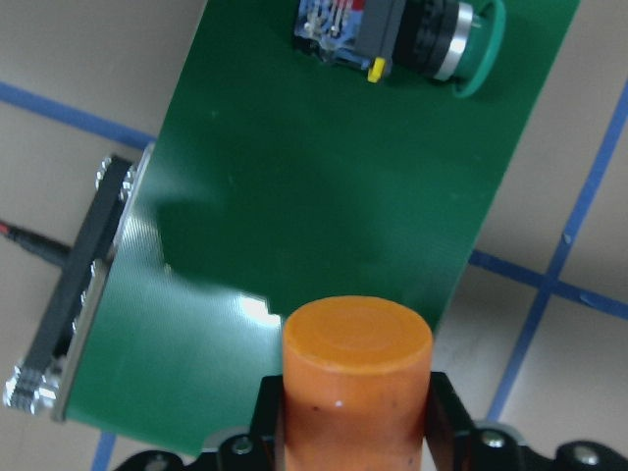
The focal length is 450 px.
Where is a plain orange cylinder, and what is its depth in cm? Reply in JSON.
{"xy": [356, 350], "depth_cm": 13.1}
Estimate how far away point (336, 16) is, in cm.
17.7
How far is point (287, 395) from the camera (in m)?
0.139
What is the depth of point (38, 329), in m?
0.211
